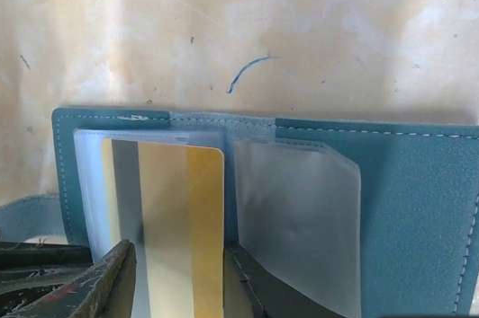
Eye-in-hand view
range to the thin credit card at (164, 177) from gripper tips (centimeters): 3
